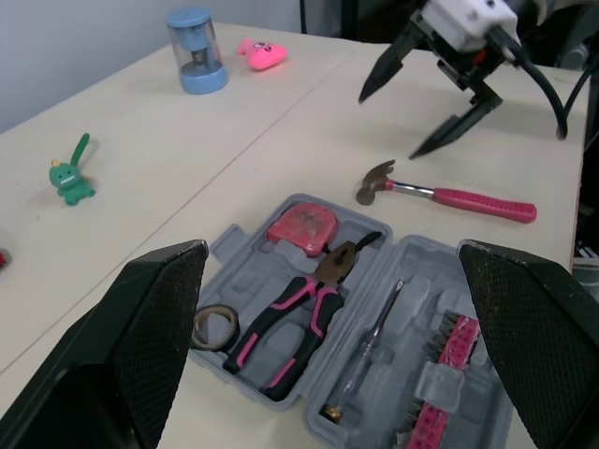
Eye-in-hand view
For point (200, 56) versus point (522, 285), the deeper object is point (200, 56).
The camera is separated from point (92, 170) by 49.2 centimeters.
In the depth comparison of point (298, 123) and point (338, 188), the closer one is point (338, 188).
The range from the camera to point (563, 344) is 6.3 centimeters.
